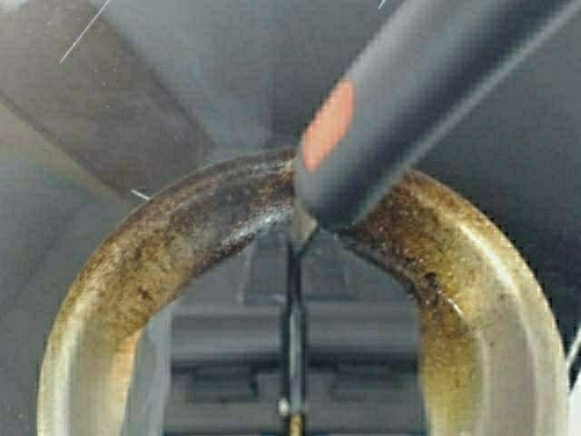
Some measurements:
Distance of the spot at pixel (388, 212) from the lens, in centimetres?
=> 24.9 cm
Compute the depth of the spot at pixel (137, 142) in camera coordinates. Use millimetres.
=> 356 mm
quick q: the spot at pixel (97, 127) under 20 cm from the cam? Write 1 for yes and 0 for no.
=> 0
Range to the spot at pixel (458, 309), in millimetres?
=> 228 mm
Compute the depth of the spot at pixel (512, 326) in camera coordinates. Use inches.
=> 8.0 in
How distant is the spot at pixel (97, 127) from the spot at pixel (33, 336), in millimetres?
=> 133 mm
